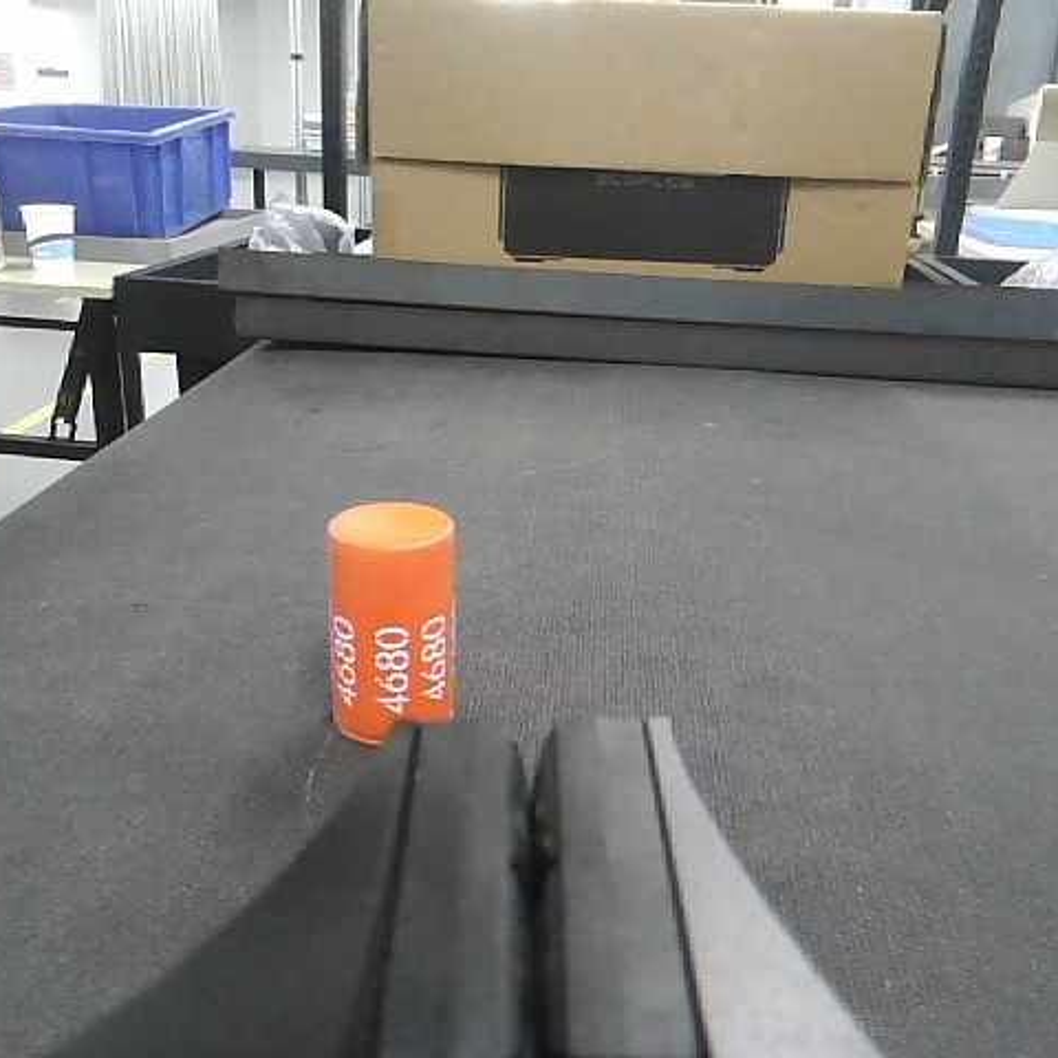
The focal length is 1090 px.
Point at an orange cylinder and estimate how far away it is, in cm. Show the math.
Position in the image: (389, 620)
Endpoints: (332, 624), (453, 620)
Span in pixels = √((453 − 332)² + (624 − 620)²) = 121 px
Physical span ≈ 4.2 cm
Distance from the camera = focal length × physical span / span in pixels = 1090 × 4.2 / 121 = 37.8 cm
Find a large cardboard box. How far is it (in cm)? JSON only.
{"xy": [653, 133], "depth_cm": 88.9}
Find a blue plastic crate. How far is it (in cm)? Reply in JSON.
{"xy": [95, 166], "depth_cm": 148.3}
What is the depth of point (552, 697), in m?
0.427
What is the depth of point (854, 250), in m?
0.923
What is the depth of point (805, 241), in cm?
92.1
